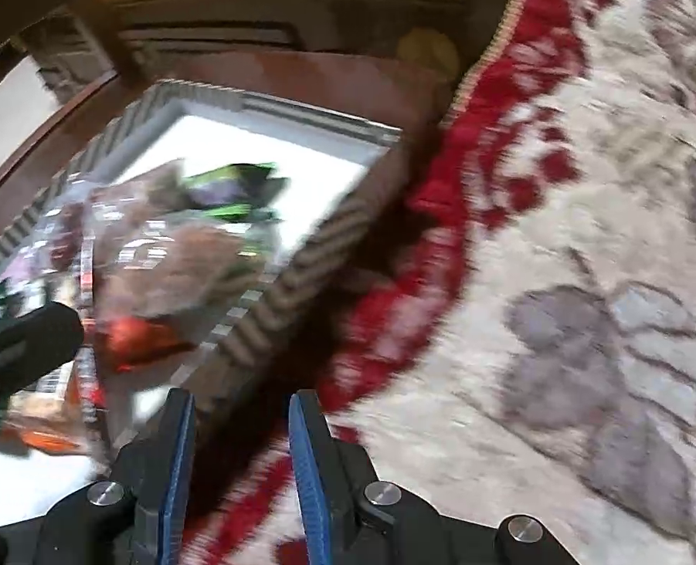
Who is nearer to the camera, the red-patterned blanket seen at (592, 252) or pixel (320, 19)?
red-patterned blanket seen at (592, 252)
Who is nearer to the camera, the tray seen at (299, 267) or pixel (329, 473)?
pixel (329, 473)
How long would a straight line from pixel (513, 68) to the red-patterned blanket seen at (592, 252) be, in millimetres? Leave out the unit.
182
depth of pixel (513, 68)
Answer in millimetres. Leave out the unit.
338
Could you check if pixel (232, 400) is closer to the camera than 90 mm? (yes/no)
No
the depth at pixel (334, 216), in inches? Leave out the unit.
8.9
